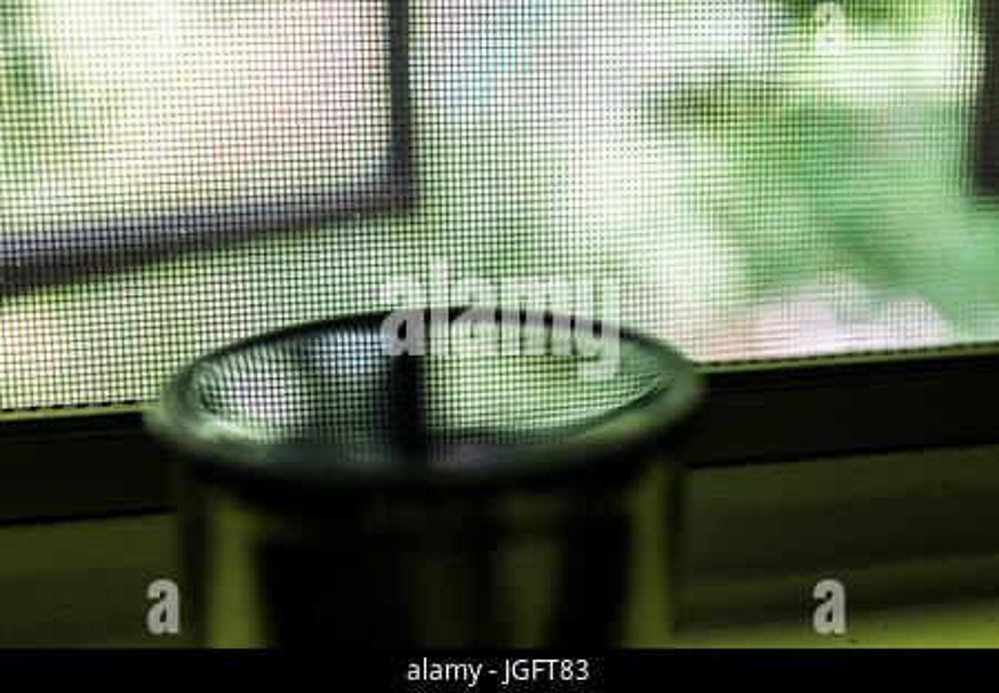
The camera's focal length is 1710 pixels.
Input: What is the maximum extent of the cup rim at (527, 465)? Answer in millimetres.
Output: 70 millimetres or so.
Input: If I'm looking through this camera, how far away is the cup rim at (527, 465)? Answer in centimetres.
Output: Roughly 21.4 centimetres from the viewpoint.
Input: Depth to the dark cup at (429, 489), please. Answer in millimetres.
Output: That's 211 millimetres.
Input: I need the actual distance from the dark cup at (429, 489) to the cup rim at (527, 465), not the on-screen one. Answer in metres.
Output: It's about 0.013 metres.
